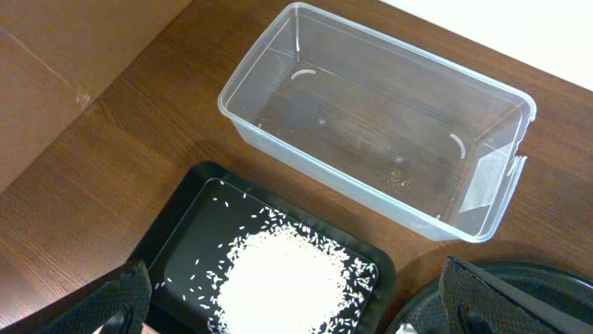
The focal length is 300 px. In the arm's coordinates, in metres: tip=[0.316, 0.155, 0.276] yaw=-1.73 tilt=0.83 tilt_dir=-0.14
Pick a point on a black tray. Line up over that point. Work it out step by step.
Black tray: pixel (196, 224)
Going straight down, the gripper lands at: (302, 284)
Offset right in the picture: about -0.136 m
Offset up in the picture: about 0.071 m
Picture right, in the arm's axes = (cos(yaw), sin(yaw)) = (cos(-1.73), sin(-1.73)) = (-0.159, -0.987)
Picture up, in the arm's axes = (-sin(yaw), cos(yaw)) = (0.987, -0.159)
Move = offset right * picture right + offset up * picture up = -0.136 * (-0.159, -0.987) + 0.071 * (0.987, -0.159) = (0.092, 0.123) m
Target = tip + move = (0.316, 0.155) + (0.092, 0.123) = (0.408, 0.278) m
Distance to move = sqrt(0.092^2 + 0.123^2) = 0.154 m
Already lined up (within 0.02 m)? 0.154 >= 0.02, so no
